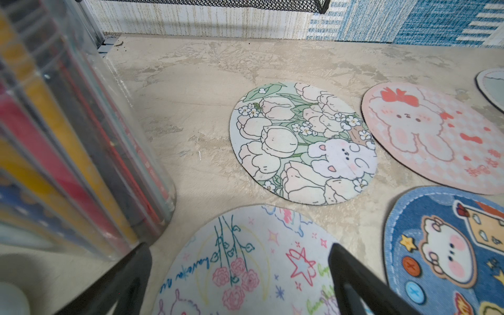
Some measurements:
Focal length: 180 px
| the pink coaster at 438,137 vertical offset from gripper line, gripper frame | Up by 6 mm. |
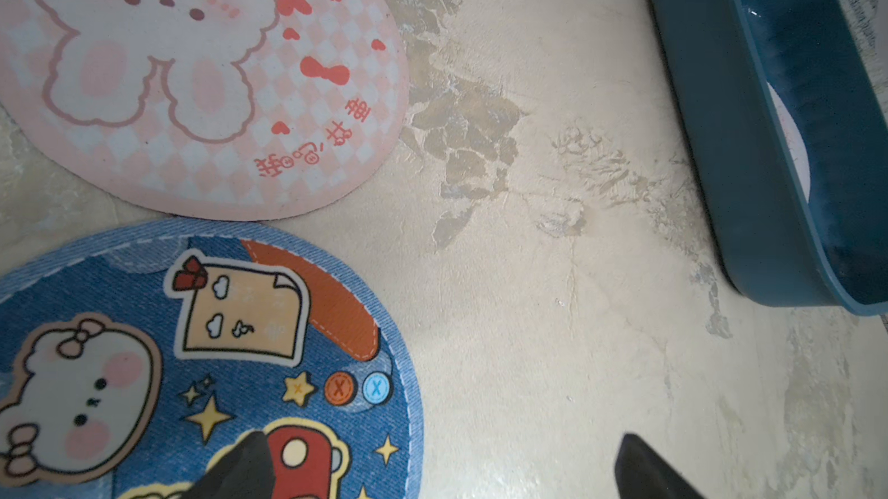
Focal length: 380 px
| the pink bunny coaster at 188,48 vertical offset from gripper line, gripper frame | Up by 84 mm. |
